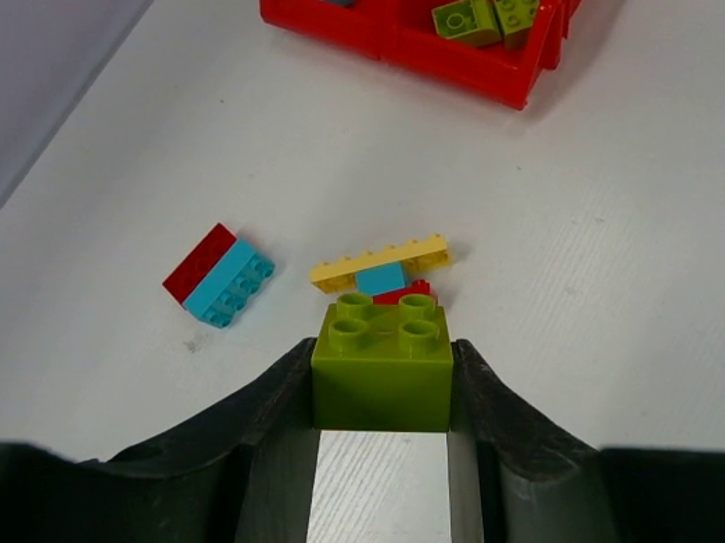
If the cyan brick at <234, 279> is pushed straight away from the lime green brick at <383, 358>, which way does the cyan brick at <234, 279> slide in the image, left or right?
left
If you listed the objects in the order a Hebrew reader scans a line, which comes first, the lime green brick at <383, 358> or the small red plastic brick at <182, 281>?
the lime green brick
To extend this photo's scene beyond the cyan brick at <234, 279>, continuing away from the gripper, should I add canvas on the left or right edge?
left
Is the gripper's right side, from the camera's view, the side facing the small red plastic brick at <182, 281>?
no
